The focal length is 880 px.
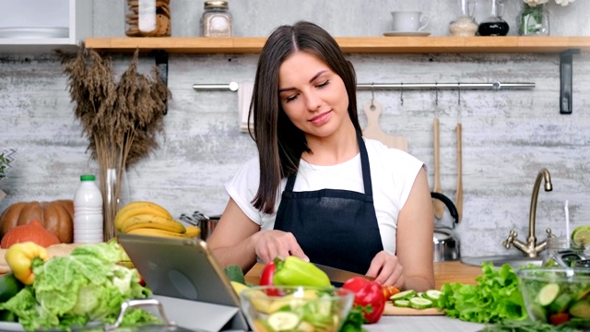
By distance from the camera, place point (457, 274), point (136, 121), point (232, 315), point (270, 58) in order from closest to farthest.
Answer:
point (232, 315) < point (270, 58) < point (457, 274) < point (136, 121)

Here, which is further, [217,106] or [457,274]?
[217,106]

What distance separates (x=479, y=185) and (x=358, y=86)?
2.05ft

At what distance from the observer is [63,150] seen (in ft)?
11.5

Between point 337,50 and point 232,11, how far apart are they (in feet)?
4.18

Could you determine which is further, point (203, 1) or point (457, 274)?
point (203, 1)

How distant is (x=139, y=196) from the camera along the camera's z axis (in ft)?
11.5

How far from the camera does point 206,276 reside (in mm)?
1331

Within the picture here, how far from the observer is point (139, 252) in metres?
1.44

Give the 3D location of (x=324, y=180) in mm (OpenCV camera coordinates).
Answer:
(79, 39, 2410)

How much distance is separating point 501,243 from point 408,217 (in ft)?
4.23

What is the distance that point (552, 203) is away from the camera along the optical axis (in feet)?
11.5

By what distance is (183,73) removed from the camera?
3.50m

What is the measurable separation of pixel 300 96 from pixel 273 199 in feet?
1.04

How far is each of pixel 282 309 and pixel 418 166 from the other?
1393 millimetres

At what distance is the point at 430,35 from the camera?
135 inches

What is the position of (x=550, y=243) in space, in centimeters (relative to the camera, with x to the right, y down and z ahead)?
(86, 26, 296)

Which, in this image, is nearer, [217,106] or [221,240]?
[221,240]

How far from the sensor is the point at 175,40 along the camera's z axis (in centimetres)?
325

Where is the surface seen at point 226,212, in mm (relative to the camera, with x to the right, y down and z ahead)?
(-196, 133, 2514)

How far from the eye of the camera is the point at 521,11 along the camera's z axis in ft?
11.3

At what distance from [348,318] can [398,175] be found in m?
1.15

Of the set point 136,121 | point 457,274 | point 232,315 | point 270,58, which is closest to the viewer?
point 232,315
